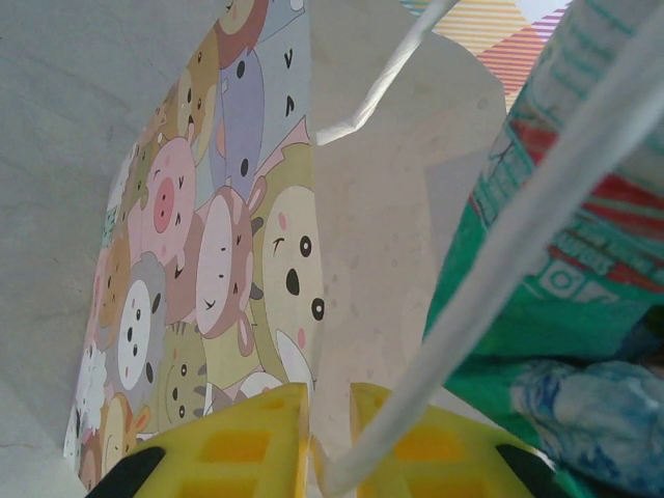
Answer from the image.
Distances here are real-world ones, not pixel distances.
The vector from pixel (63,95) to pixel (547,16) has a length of 19.8 inches.
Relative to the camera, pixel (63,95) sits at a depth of 12.2 inches.
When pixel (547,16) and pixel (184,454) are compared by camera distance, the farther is pixel (547,16).
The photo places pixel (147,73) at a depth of 13.9 inches.
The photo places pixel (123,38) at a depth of 13.6 inches.
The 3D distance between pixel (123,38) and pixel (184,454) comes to 15.2 inches.
